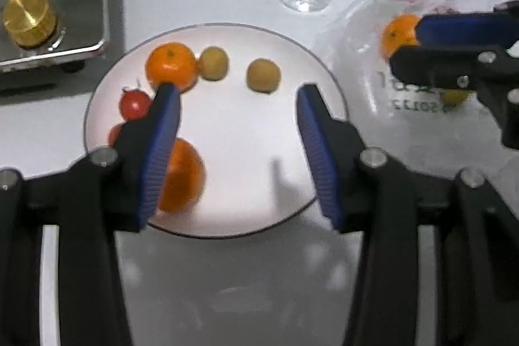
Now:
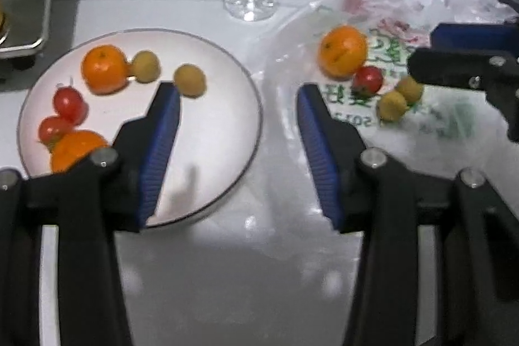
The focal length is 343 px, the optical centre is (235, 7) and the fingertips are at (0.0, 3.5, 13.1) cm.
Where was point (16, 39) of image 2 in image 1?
[73, 42]
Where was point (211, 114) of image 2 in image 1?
[284, 108]
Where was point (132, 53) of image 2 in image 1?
[199, 50]
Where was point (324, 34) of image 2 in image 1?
[386, 23]
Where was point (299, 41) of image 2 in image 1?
[370, 31]
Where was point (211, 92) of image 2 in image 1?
[284, 86]
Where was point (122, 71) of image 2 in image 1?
[193, 70]
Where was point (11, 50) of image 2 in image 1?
[69, 54]
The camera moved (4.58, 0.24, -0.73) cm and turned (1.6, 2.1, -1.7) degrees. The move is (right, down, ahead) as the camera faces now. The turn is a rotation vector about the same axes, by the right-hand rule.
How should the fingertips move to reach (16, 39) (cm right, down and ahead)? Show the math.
Same point in image 1: (73, 42)
Lens distortion: too large to triangulate
Depth: about 22.6 cm
Right of the camera: about -17.0 cm
Down from the camera: about 2.5 cm
From the fingertips = (right, down, depth) - fingertips = (-17.0, 2.5, 22.6) - (0.0, 3.5, 13.1) = (-17.0, -1.0, 9.5) cm
Would closing now pinch that exact spot? no
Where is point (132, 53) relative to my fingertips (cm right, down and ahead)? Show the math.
Same point in image 1: (199, 50)
Lens distortion: small
Corrected for the turn = (199, 50) rotated by (-1.6, -2.1, 1.7) degrees = (185, 59)
Parallax in x = 185 - 132 = 53 px
Pixels from centre = 185 - 235 = -50 px
Depth = (focal length * move right - pixels from centre * move ahead) / parallax = (343 * 4.58 - (-50) * (-0.73)) / 53 = (1570.94 - 36.5) / 53 = 1534.44 / 53 = 29.0 cm
Right of the camera: about -9.0 cm
Down from the camera: about 4.0 cm
From the fingertips = (right, down, depth) - fingertips = (-9.0, 4.0, 29.0) - (0.0, 3.5, 13.1) = (-9.0, 0.5, 15.9) cm
Would closing now pinch that exact spot? no
